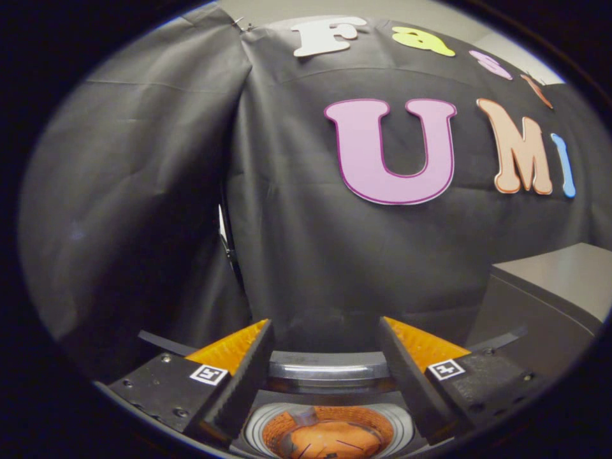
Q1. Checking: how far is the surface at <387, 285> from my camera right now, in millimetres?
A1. 449 mm.

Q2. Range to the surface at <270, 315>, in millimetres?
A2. 430 mm.

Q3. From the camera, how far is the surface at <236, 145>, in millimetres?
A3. 381 mm.

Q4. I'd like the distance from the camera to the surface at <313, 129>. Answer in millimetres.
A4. 444 mm.

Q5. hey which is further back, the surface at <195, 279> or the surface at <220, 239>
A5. The surface at <220, 239>.

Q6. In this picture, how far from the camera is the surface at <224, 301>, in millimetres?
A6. 375 mm.

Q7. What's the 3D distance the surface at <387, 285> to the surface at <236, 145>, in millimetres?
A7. 487 mm.

